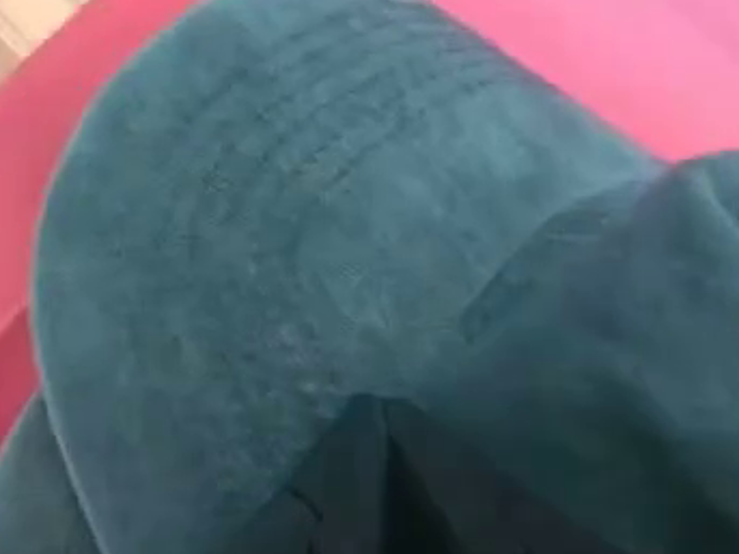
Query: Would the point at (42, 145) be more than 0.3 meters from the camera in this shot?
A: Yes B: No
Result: B
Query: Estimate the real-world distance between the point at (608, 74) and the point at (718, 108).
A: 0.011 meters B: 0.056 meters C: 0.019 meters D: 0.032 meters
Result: D
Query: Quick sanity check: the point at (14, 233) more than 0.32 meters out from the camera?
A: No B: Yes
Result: A
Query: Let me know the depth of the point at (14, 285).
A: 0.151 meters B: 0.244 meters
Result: A
